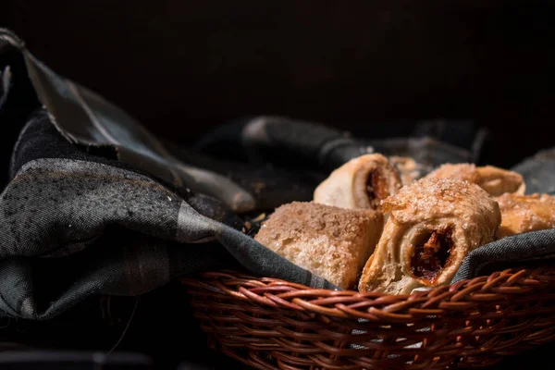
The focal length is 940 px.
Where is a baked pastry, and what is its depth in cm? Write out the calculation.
Pixel: (429, 235)
Edge pixels: (361, 290), (483, 191)
Apparent size = √((483 - 361)² + (290 - 191)²) = 157 px
Physical size ≈ 6.0 cm
Depth = focal length × physical size / apparent size = 940 × 6.0 / 157 = 35.9 cm
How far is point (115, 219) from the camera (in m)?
0.354
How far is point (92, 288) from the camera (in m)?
0.357
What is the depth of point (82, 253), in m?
0.368
